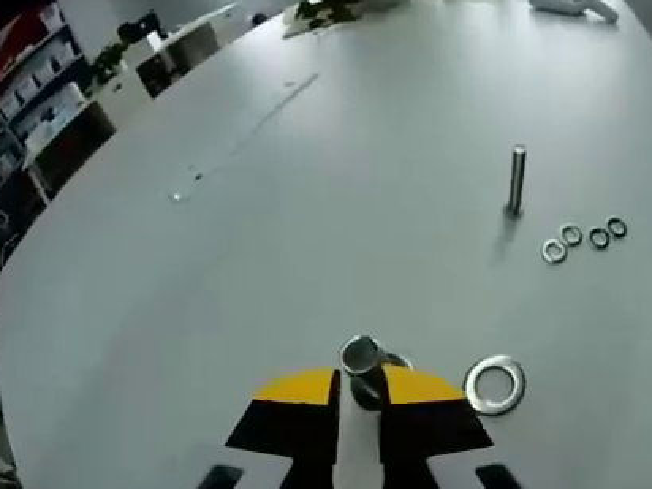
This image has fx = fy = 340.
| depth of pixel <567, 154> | 236 mm |
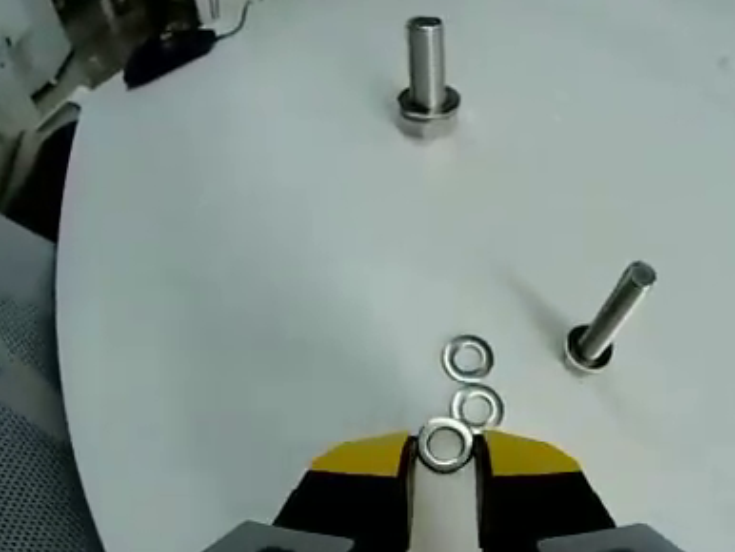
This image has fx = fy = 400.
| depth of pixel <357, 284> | 173 mm |
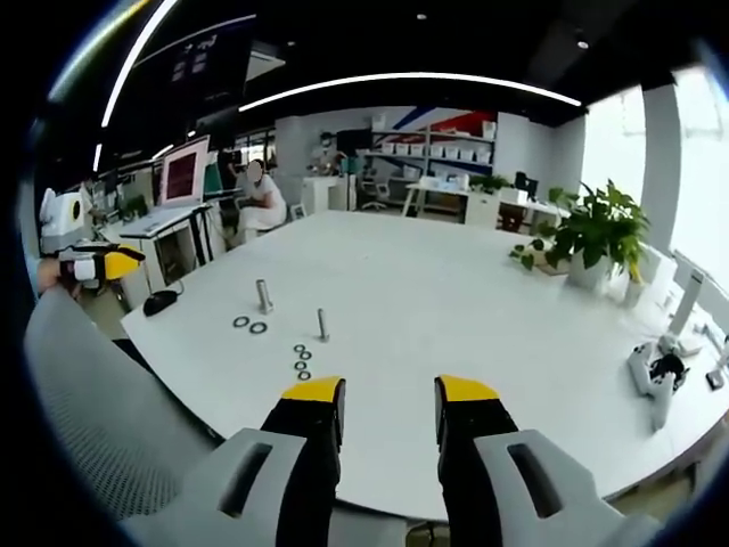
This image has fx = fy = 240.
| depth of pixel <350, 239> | 853 mm |
